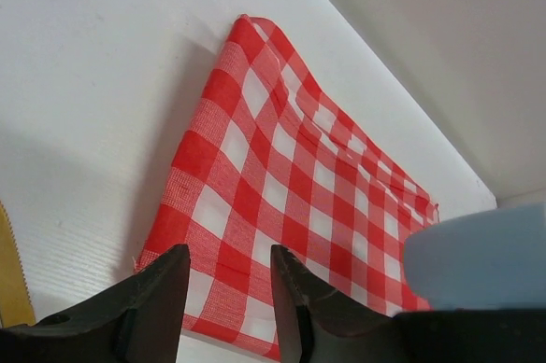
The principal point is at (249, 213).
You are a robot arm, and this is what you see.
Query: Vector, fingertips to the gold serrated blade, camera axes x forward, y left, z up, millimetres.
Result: 29, 109, -30
